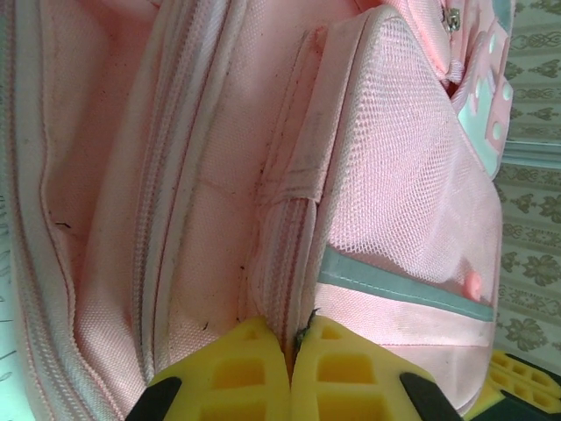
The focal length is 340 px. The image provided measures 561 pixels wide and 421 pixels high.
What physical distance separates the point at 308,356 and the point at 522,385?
23.3cm

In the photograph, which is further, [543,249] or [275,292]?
[543,249]

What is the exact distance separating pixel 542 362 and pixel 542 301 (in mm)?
120

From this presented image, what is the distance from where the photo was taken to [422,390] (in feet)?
0.192

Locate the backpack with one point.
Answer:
(402, 175)

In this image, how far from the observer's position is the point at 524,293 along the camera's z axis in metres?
0.725

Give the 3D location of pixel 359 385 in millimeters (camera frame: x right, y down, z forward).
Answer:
(14, 31, 61)

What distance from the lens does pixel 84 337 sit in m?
0.102

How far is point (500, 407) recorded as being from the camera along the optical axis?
0.709 ft

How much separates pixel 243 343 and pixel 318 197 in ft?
0.128

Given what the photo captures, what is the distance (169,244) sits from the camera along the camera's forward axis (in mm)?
96

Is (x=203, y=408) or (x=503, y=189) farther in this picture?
(x=503, y=189)

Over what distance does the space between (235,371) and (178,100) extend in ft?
0.235

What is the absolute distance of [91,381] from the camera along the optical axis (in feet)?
0.341

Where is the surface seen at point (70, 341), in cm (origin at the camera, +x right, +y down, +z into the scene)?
(-6.4, 3.9, 10.2)

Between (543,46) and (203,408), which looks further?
(543,46)

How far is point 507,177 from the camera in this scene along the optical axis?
0.816 m

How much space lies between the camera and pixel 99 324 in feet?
0.336
